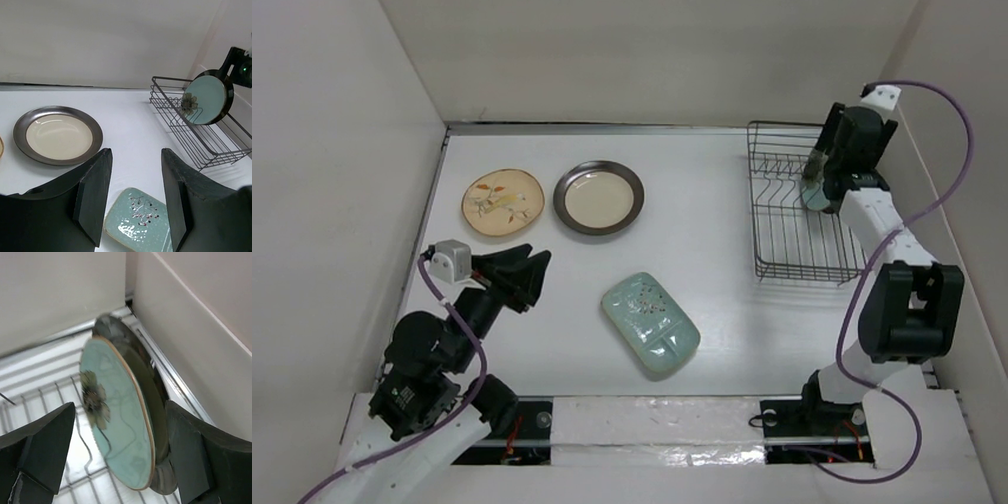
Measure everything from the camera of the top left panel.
the oblong plate seen at (140, 220) approach-axis distance ahead of gripper = 1.8 in
